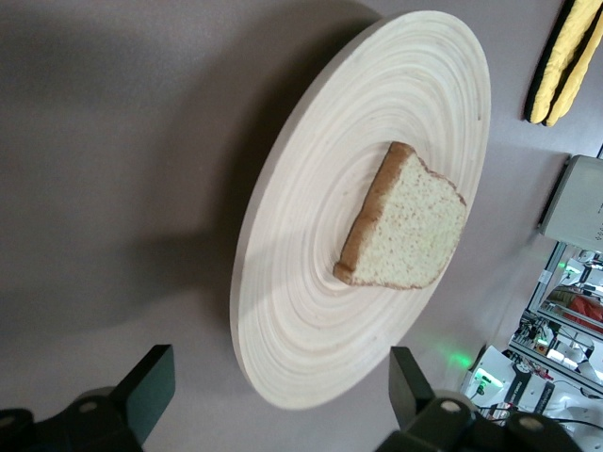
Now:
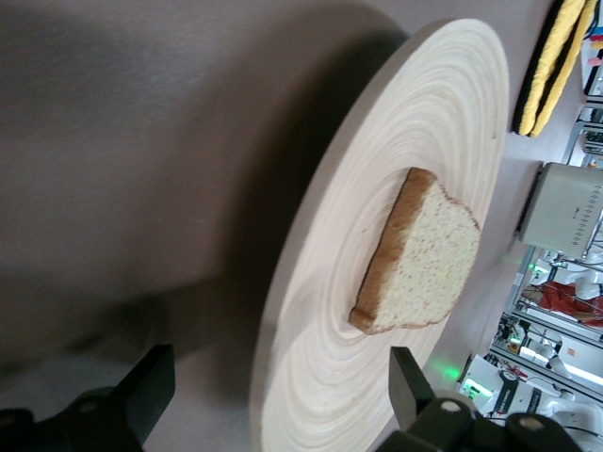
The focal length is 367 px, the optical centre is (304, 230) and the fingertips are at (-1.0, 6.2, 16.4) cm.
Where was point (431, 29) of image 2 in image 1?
[389, 19]
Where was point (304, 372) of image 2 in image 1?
[286, 306]
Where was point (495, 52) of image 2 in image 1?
[467, 39]
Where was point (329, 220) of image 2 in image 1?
[303, 175]
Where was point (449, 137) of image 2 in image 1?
[432, 116]
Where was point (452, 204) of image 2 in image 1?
[433, 177]
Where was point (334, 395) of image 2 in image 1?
[318, 336]
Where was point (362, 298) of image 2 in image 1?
[345, 254]
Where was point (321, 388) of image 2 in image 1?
[304, 326]
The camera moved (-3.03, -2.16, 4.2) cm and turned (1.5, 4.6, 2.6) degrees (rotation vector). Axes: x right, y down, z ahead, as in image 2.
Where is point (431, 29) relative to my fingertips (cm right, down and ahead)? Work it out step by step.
In image 1: (389, 19)
Lens distortion: small
Without the rotation = (389, 19) rotated by (-1.5, -4.6, -2.6) degrees = (348, 32)
Shift in x = 348 − 431 = -83 px
Pixels from centre = 348 − 304 = 44 px
Depth = (focal length × move right − pixels from centre × move ahead) ÷ shift = (367 × (-3.03) − 44 × 4.2) ÷ (-83) = (-1112.01 − 184.8) ÷ (-83) = -1296.81 ÷ (-83) = 15.6 cm
Right of the camera = (x − centre x) × depth ÷ focal length = (431 − 304) × 15.6 ÷ 367 = 5.4 cm
Down from the camera = (y − centre y) × depth ÷ focal length = (29 − 230) × 15.6 ÷ 367 = -8.5 cm
From the fingertips = (right, down, depth) − fingertips = (5.4, -8.5, 15.6) − (-1.0, 6.2, 16.4) = (6.4, -14.7, -0.8) cm
Between the fingers? no
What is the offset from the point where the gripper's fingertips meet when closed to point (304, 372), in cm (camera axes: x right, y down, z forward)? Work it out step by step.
In image 1: (286, 306)
Lens distortion: small
Without the rotation = (286, 306) rotated by (-1.5, -4.6, -2.6) degrees = (260, 318)
Shift in y = 318 − 372 = -54 px
Pixels from centre = 318 − 230 = 88 px
Depth = (focal length × move down − pixels from centre × move ahead) ÷ shift = (367 × (-2.16) − 88 × 4.2) ÷ (-54) = (-792.72 − 369.6) ÷ (-54) = -1162.32 ÷ (-54) = 21.5 cm
Right of the camera = (x − centre x) × depth ÷ focal length = (304 − 304) × 21.5 ÷ 367 = 0.0 cm
Down from the camera = (y − centre y) × depth ÷ focal length = (372 − 230) × 21.5 ÷ 367 = 8.3 cm
From the fingertips = (right, down, depth) − fingertips = (0.0, 8.3, 21.5) − (-1.0, 6.2, 16.4) = (1.0, 2.1, 5.1) cm
Between the fingers? no
